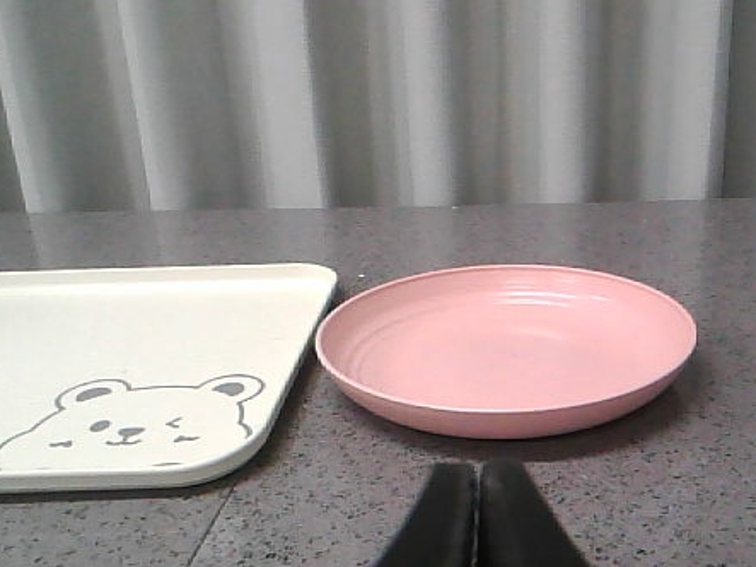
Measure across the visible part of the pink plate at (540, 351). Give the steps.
Real size ~ 18.2 cm
Opposite edges: (316, 351), (692, 351)
Apparent size = 692 - 316 = 376 px
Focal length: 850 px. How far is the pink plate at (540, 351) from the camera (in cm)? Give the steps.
Depth = focal length * real size / apparent size = 850 * 18.2 / 376 = 41.1 cm
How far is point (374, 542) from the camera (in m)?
0.317
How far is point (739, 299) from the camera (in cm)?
54.1
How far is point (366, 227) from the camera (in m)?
0.739
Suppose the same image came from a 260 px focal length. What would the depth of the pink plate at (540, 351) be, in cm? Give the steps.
Depth = focal length * real size / apparent size = 260 * 18.2 / 376 = 12.6 cm
